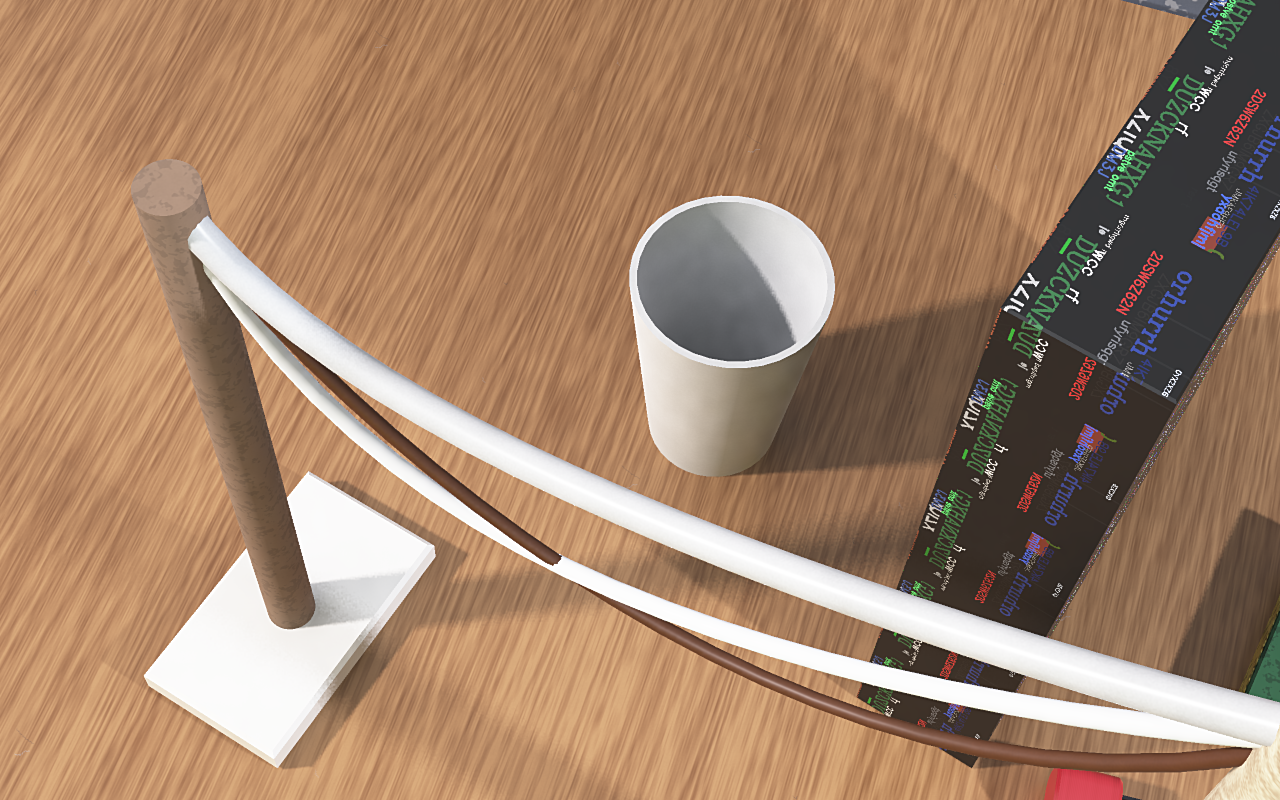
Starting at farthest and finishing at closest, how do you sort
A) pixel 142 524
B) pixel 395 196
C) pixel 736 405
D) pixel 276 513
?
pixel 395 196, pixel 142 524, pixel 736 405, pixel 276 513

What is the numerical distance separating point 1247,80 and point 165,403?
19.32 inches

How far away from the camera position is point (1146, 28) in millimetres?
987

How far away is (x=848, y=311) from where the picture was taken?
0.89 metres

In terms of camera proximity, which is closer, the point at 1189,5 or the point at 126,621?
the point at 126,621

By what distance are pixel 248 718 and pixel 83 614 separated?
92 mm

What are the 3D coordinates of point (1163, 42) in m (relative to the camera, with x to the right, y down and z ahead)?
(0.267, -0.182, 0.982)

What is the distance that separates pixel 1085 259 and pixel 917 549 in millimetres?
158

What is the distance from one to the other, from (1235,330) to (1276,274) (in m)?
0.04

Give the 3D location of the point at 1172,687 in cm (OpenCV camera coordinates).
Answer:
(12.3, 6.6, 44.3)

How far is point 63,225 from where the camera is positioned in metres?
0.90

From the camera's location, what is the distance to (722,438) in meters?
0.81

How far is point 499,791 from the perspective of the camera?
774 mm

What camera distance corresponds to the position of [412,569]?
80.6 centimetres

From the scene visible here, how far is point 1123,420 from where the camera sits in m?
0.55

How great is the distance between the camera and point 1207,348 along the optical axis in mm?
534

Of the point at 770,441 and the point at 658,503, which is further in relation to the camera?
the point at 770,441

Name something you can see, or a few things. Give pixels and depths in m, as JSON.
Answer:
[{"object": "box", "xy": [1099, 355], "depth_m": 0.531}]
